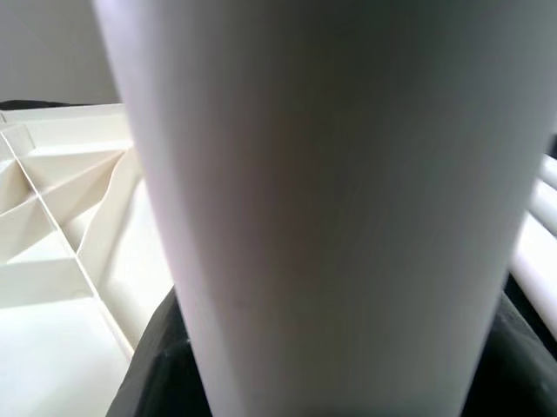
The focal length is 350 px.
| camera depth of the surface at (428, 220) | 5.0 cm. |
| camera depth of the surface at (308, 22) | 4.1 cm. |
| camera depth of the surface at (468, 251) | 5.3 cm. |
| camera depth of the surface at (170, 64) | 4.7 cm. |
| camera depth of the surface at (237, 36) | 4.3 cm. |
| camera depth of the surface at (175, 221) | 5.7 cm. |
